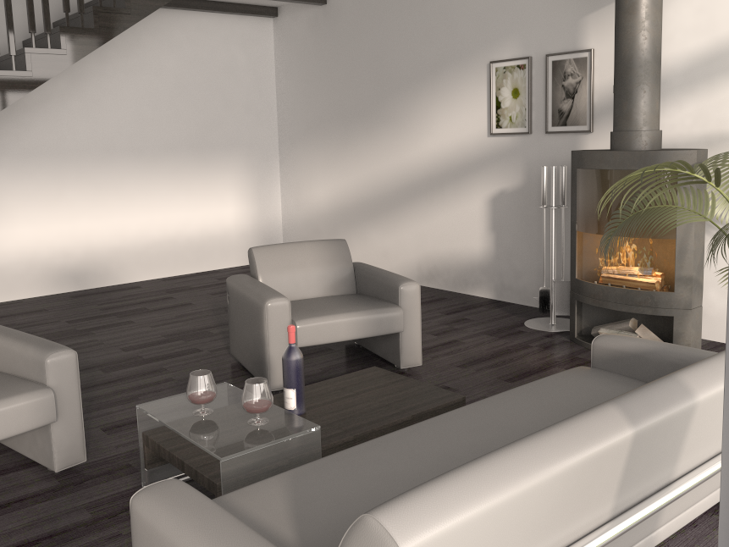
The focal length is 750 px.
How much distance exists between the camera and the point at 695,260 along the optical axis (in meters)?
4.27

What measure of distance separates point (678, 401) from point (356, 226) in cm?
573

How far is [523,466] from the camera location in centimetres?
152

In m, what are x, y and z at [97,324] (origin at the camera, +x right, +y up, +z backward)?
(-2.05, -0.39, -5.77)

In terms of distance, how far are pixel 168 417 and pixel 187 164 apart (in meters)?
5.25

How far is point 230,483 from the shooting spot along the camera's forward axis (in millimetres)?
2487

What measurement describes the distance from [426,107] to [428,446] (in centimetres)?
465

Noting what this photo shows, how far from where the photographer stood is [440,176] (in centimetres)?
650

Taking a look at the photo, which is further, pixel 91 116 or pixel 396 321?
pixel 91 116

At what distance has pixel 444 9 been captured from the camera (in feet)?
20.3

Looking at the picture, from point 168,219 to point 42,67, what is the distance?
2.21 metres

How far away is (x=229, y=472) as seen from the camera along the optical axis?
2.48 meters

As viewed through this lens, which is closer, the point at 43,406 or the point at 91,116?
the point at 43,406

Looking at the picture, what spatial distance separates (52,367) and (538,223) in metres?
3.84

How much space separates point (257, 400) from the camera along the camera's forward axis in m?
2.69

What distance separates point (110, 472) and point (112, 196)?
4.55m

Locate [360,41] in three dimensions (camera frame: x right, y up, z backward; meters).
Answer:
(-0.04, 2.21, -7.06)

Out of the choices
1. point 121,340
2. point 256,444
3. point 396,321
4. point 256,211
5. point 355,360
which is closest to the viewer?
point 256,444

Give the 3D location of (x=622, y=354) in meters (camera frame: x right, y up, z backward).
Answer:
(1.01, -0.31, -2.95)

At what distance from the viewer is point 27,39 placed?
6.42 m

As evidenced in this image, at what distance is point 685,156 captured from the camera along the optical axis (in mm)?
4164

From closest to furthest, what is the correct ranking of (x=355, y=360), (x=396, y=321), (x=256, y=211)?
1. (x=396, y=321)
2. (x=355, y=360)
3. (x=256, y=211)
